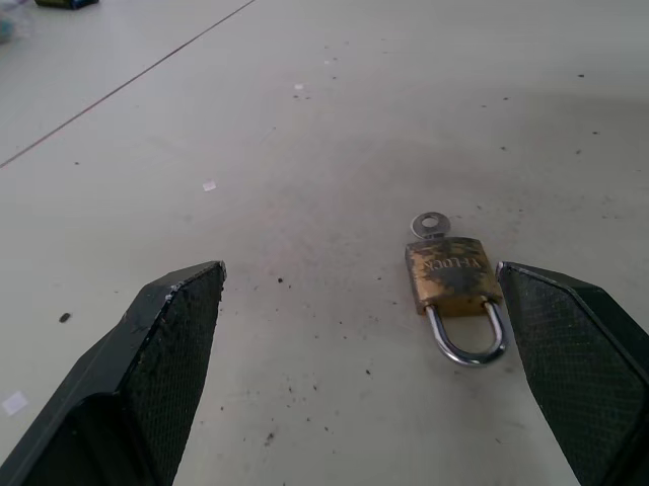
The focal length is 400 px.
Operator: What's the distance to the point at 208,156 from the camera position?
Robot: 17.5 cm
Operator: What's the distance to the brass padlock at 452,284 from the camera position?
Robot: 11.6 cm
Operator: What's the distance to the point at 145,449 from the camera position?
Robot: 6.1 cm
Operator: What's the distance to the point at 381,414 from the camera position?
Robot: 9.6 cm
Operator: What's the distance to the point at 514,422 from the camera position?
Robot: 8.9 cm
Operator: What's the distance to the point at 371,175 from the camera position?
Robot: 16.0 cm
